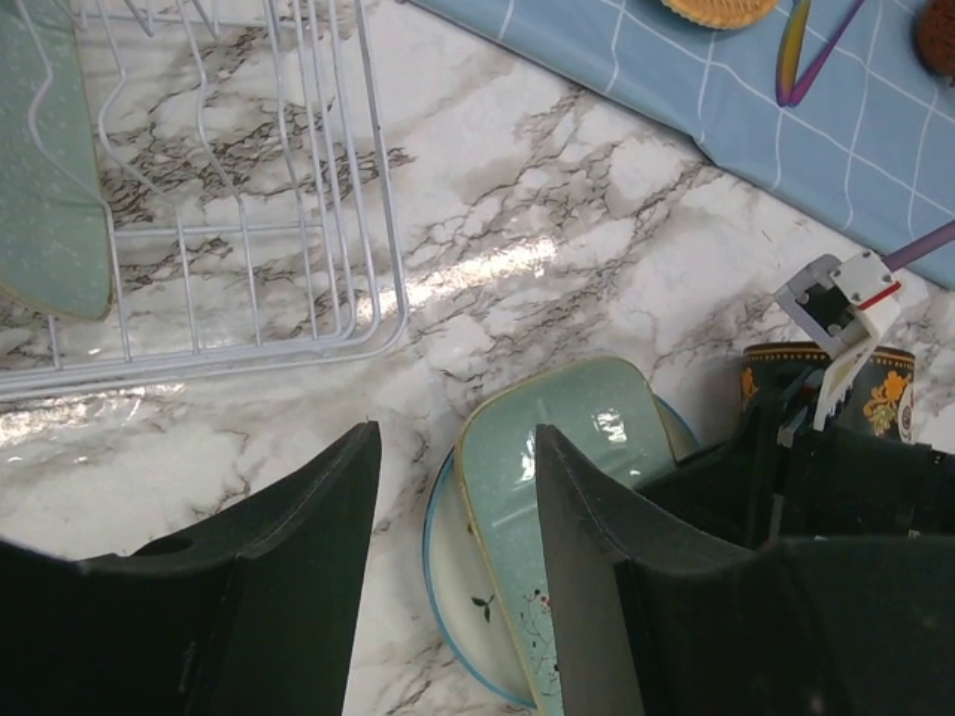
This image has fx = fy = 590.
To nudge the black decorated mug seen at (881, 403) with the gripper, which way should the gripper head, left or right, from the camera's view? right
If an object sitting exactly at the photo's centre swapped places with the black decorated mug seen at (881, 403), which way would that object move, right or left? right
